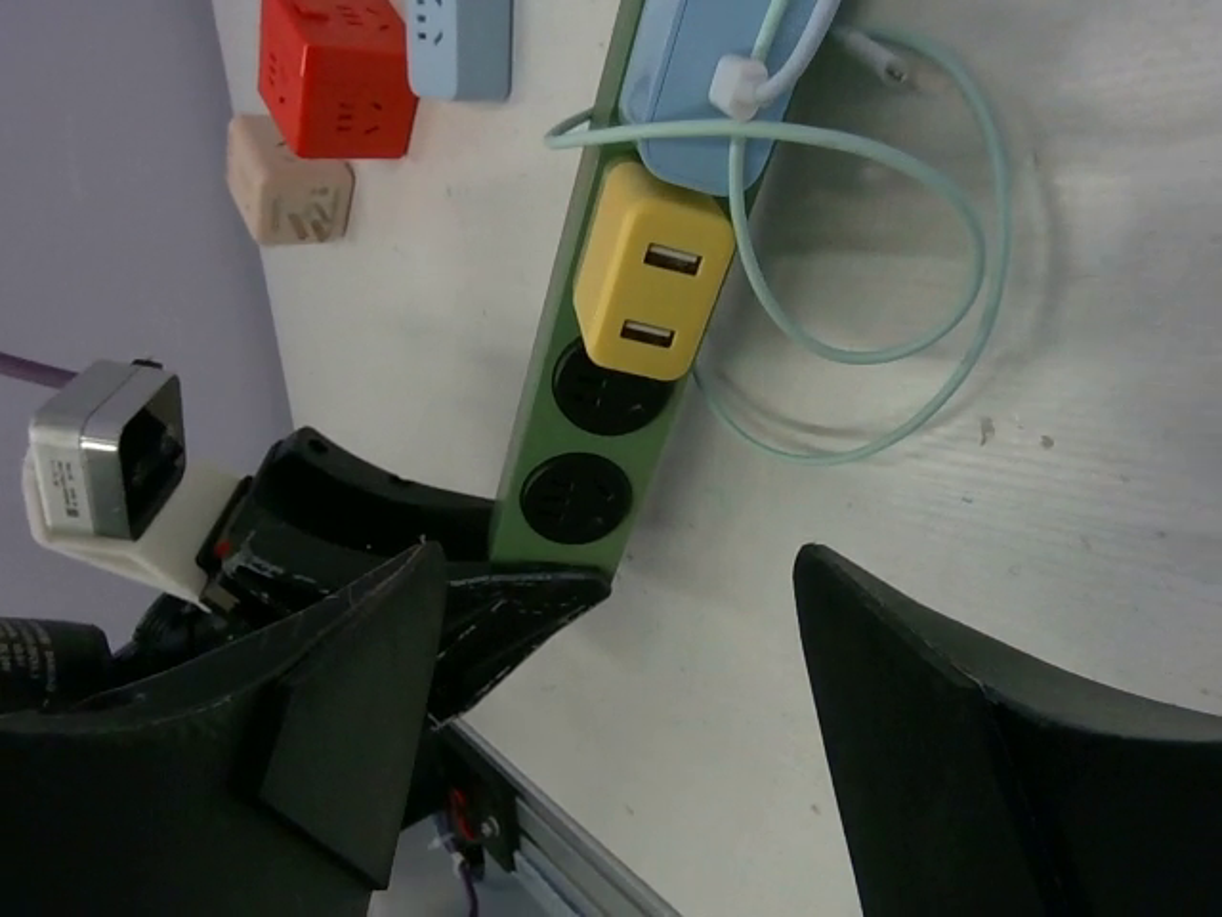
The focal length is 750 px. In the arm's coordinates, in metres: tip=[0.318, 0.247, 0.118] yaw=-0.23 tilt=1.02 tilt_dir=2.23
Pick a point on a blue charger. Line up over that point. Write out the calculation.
Blue charger: at (684, 37)
Spot straight below the gripper: (916, 461)
Error right in the image ≈ -0.008 m
Error up in the image ≈ 0.098 m
Image right, in the arm's axes = (cos(yaw), sin(yaw)) = (cos(-0.23), sin(-0.23)) = (0.974, -0.228)
Image up, in the arm's axes = (-sin(yaw), cos(yaw)) = (0.228, 0.974)
Move = error right × image right + error up × image up = -0.008 × (0.974, -0.228) + 0.098 × (0.228, 0.974) = (0.015, 0.097) m
Goal = tip + move = (0.318, 0.247) + (0.015, 0.097) = (0.333, 0.344) m
Distance to move = √(0.015² + 0.097²) = 0.098 m
Lined up already (within 0.02 m)? 0.098 ≥ 0.02, so no
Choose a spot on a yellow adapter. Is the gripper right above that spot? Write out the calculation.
Yellow adapter: at (659, 243)
Spot straight below the gripper: (916, 461)
Error right in the image ≈ -0.018 m
Error up in the image ≈ 0.060 m
Image right, in the arm's axes = (cos(yaw), sin(yaw)) = (cos(-0.23), sin(-0.23)) = (0.974, -0.228)
Image up, in the arm's axes = (-sin(yaw), cos(yaw)) = (0.228, 0.974)
Move = error right × image right + error up × image up = -0.018 × (0.974, -0.228) + 0.060 × (0.228, 0.974) = (-0.004, 0.063) m
Goal = tip + move = (0.318, 0.247) + (-0.004, 0.063) = (0.314, 0.310) m
Distance to move = √((-0.004)² + 0.063²) = 0.063 m
Lined up (within 0.02 m)? 0.063 ≥ 0.02, so no
